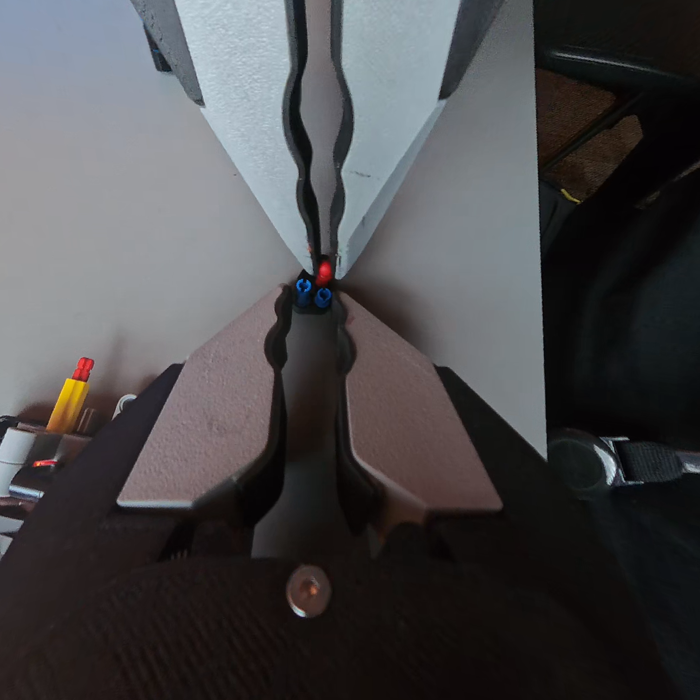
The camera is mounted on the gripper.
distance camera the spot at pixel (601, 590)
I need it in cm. Estimated at 6.0 cm.
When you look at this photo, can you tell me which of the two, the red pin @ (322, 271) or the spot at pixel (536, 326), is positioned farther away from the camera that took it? I'd go with the spot at pixel (536, 326).
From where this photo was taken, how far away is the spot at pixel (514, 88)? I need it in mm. Somewhere near 192 mm.
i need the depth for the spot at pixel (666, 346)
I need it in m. 0.178 m or so.
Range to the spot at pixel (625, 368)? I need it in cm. About 18.6 cm from the camera.
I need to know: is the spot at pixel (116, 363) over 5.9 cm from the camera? Yes
